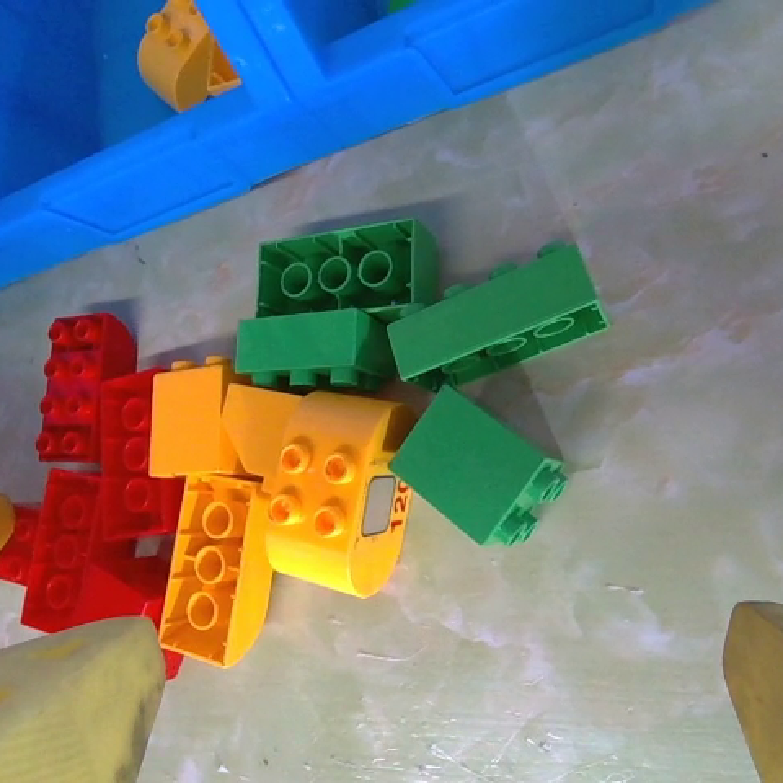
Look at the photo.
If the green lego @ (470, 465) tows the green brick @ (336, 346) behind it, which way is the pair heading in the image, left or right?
Right
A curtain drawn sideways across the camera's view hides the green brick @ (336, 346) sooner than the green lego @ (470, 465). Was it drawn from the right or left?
Left
